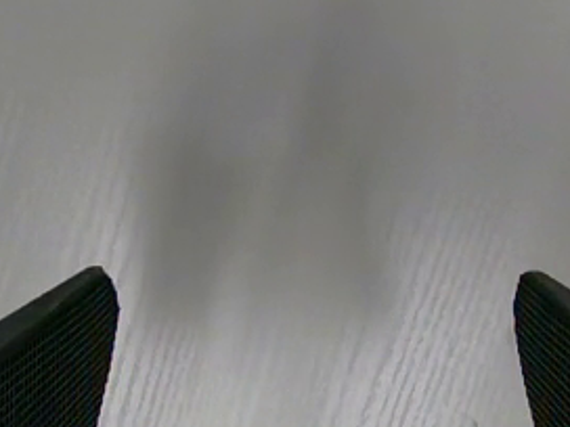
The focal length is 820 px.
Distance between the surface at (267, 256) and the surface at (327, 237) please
18 mm
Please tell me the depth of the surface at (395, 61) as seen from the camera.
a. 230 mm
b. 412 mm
a.
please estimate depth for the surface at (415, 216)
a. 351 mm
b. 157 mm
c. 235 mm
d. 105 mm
c.
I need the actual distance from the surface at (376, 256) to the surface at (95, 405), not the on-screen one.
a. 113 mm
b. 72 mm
a.
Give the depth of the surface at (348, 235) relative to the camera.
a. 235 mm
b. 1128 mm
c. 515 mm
a.
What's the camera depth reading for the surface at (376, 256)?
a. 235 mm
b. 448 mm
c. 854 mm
a.
